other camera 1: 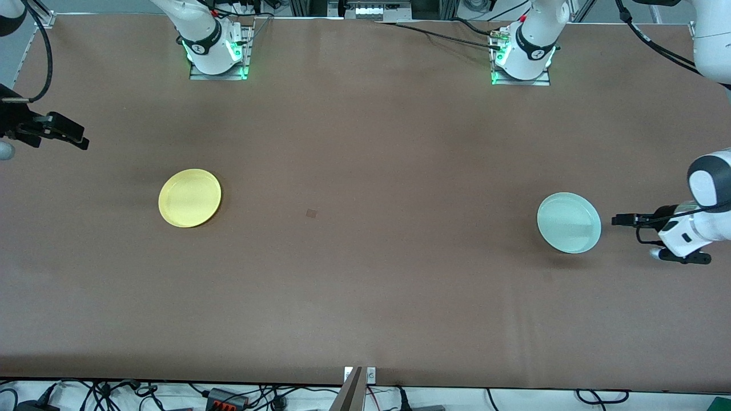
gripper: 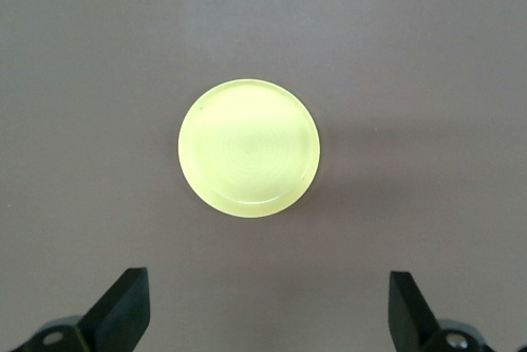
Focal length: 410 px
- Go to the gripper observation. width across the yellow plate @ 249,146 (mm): 189
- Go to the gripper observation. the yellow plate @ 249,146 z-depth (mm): 549
